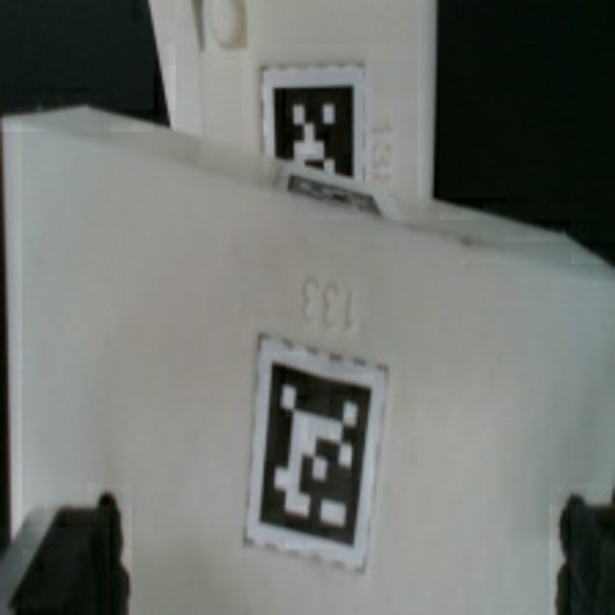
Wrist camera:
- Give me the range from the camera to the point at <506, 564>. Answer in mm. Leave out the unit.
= 87
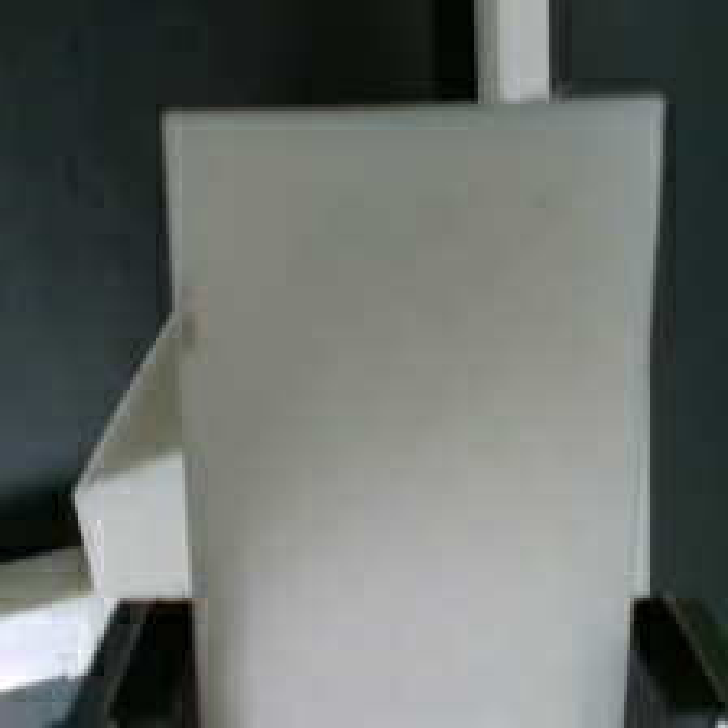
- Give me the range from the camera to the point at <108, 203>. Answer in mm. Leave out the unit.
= 222
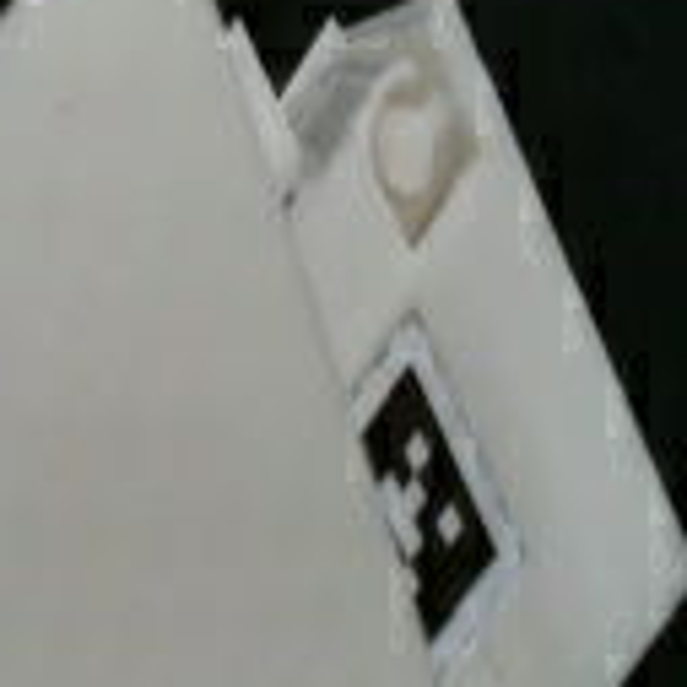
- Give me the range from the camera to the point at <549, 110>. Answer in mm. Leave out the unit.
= 253
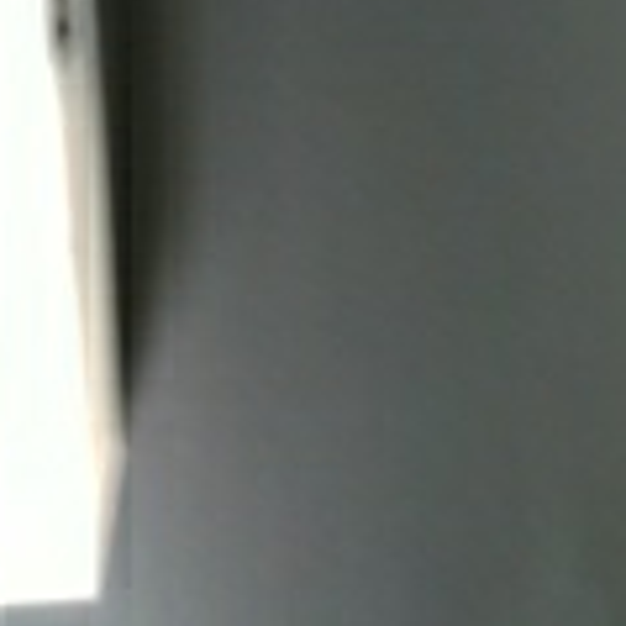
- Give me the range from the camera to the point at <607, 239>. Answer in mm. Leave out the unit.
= 164
